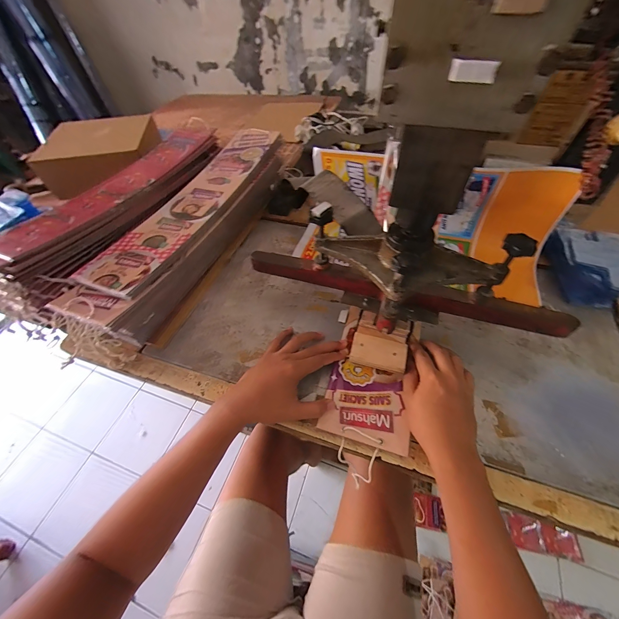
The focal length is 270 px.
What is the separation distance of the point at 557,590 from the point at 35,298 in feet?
5.49

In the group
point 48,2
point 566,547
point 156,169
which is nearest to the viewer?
point 156,169

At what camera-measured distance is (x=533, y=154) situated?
44.9 centimetres

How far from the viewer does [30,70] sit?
4.771 feet

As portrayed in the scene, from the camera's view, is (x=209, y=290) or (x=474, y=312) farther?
(x=209, y=290)

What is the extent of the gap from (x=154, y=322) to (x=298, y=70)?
1645 millimetres

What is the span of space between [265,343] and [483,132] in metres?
0.38

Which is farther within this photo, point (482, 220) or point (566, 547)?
point (566, 547)

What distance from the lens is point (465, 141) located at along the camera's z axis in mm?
235

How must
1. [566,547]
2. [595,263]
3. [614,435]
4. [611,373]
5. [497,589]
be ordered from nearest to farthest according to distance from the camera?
1. [497,589]
2. [614,435]
3. [611,373]
4. [595,263]
5. [566,547]

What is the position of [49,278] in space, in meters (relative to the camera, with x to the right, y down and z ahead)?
(-0.442, -0.053, 0.464)

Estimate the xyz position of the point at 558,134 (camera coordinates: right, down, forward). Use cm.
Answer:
(38.1, -26.8, 41.9)

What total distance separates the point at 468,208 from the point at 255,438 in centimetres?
69.9

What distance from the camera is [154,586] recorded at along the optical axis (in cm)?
96.7

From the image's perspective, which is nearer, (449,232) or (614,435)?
(614,435)

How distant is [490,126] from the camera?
0.721 feet

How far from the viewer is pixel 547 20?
166 mm

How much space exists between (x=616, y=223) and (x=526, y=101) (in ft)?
2.44

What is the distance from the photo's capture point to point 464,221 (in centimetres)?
56.9

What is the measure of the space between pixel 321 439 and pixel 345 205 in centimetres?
36.3

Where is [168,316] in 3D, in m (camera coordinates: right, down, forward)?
(-0.253, 0.013, 0.490)

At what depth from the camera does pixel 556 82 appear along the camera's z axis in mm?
375

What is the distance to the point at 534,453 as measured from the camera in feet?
1.14
